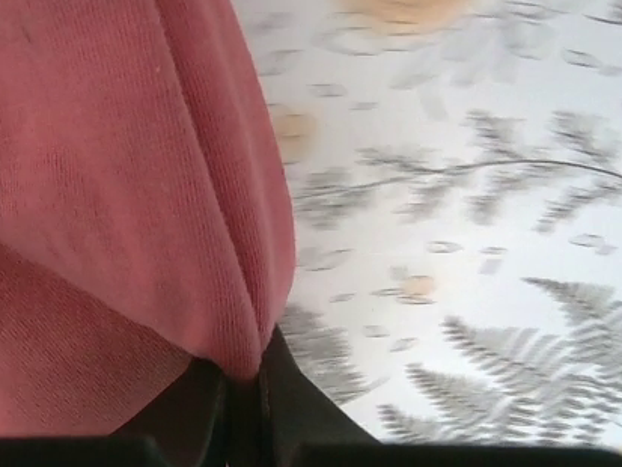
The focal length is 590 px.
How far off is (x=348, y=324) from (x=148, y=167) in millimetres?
88

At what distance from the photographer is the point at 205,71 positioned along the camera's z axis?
12.2cm

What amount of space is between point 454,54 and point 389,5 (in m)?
0.023

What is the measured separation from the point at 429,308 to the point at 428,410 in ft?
0.143

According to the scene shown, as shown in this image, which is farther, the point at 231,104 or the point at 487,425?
the point at 487,425

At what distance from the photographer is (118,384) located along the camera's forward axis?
0.468ft

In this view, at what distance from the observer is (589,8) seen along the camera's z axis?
0.543 ft

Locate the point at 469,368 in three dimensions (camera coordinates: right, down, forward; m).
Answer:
(0.054, 0.047, 0.208)

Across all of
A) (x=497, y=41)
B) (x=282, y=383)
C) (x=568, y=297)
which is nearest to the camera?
(x=282, y=383)

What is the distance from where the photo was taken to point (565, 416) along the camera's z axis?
0.235 meters

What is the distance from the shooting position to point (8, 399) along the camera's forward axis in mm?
140

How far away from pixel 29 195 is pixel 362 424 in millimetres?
134

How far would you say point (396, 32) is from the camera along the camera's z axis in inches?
5.97

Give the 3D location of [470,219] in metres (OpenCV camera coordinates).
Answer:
(0.047, -0.004, 0.182)

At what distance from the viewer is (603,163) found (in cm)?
18.9

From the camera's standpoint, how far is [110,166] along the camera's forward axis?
12.5cm

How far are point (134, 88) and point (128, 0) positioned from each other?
17mm

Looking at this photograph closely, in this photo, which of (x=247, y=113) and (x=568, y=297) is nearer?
(x=247, y=113)

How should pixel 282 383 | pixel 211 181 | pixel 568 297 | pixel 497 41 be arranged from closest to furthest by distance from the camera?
pixel 282 383, pixel 211 181, pixel 497 41, pixel 568 297

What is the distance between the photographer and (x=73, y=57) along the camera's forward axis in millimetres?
121

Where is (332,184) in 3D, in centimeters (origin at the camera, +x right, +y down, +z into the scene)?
(0.5, -1.3, 16.3)

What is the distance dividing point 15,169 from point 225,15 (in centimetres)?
5.8
